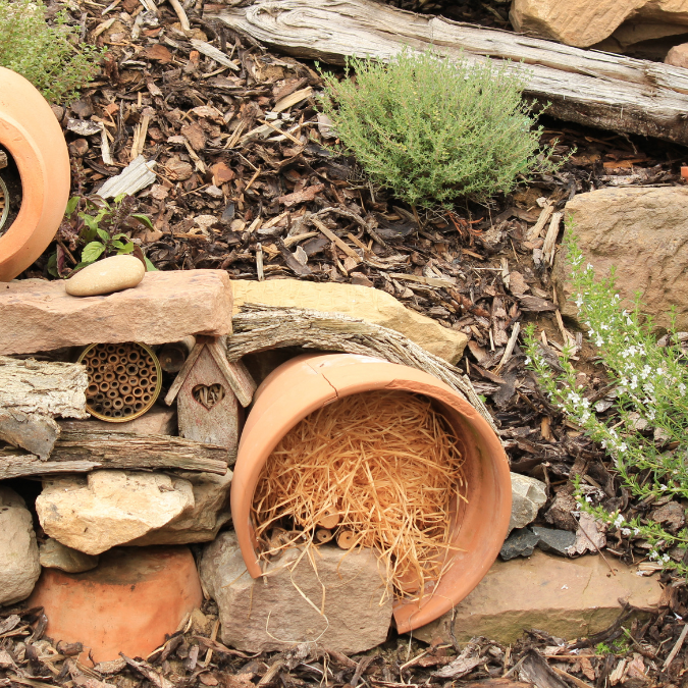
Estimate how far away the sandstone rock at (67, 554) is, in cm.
281.1
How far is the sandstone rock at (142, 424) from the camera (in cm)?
295.7
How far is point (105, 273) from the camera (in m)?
2.81
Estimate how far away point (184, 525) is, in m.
2.91
